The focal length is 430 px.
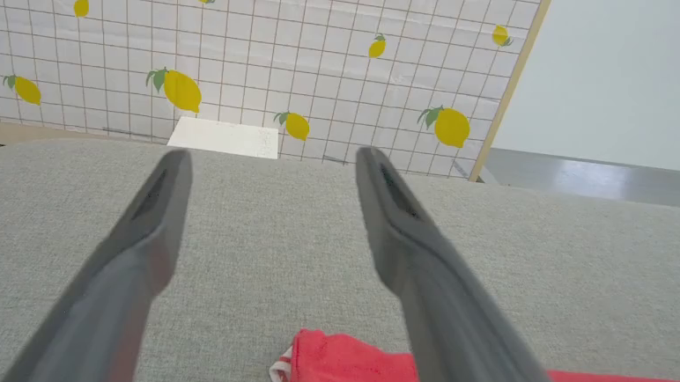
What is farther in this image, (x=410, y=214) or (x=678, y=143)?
(x=678, y=143)

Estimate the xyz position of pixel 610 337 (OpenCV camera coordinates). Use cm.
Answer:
(17.1, 9.2, 31.9)

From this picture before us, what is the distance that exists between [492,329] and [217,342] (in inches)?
8.09

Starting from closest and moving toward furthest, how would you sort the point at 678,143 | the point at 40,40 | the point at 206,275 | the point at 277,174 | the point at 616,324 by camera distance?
the point at 206,275 < the point at 616,324 < the point at 277,174 < the point at 40,40 < the point at 678,143

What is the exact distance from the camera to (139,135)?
90.7 centimetres

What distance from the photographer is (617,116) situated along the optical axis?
1.230 m

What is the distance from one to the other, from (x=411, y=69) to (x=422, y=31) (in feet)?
0.263

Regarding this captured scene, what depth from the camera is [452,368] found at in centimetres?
7.0

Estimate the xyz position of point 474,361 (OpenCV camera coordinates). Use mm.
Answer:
(19, 24, 69)

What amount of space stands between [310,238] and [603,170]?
1.249m

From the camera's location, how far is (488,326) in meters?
0.072

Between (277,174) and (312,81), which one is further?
(312,81)

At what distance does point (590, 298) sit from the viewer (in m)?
0.347

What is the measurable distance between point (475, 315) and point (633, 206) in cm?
52.8

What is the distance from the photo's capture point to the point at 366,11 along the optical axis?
810mm

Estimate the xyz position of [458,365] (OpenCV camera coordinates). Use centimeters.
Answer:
(1.7, 2.5, 6.9)

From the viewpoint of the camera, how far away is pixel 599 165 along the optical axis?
4.335 ft

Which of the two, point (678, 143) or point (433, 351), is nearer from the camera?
point (433, 351)

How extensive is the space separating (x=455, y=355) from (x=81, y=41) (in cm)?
93.5

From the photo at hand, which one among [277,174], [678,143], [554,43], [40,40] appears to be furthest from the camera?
[678,143]

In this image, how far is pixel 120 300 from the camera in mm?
68

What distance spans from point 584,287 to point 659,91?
1.099 meters

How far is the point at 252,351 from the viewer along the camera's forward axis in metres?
0.245
